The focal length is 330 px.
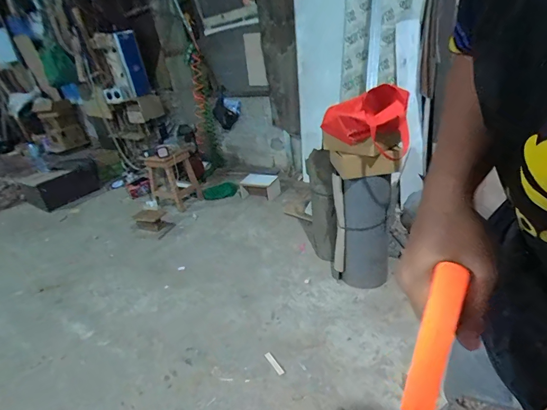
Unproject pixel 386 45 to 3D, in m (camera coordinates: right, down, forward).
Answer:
(0.704, -0.993, 2.053)

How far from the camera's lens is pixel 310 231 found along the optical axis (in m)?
1.846

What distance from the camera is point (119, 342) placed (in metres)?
1.532

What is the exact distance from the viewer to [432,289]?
0.260 m

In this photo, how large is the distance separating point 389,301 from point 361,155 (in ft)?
2.311

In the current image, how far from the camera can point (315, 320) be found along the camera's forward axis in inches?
60.18

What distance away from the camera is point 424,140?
2019 millimetres

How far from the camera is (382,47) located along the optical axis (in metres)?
2.041

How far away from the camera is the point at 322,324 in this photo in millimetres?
1498

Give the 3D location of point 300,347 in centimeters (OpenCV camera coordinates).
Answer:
(11.3, 60.5, 140.3)

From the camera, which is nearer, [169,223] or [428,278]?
[428,278]

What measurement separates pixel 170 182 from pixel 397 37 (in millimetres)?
1873

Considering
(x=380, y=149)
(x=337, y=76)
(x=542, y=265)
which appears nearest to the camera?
(x=542, y=265)

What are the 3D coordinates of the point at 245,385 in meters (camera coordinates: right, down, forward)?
(-0.108, 0.706, 1.288)

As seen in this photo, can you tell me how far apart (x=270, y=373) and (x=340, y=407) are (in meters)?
0.288

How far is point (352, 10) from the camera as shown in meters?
2.103

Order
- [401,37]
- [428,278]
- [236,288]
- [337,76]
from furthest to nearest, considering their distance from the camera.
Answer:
[337,76] > [401,37] > [236,288] > [428,278]

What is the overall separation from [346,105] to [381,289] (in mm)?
905

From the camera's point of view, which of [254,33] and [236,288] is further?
[254,33]

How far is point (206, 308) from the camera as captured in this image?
166.9 cm

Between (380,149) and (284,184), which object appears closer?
(380,149)

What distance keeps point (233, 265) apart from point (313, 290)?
531 millimetres

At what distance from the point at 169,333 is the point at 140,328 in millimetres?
160
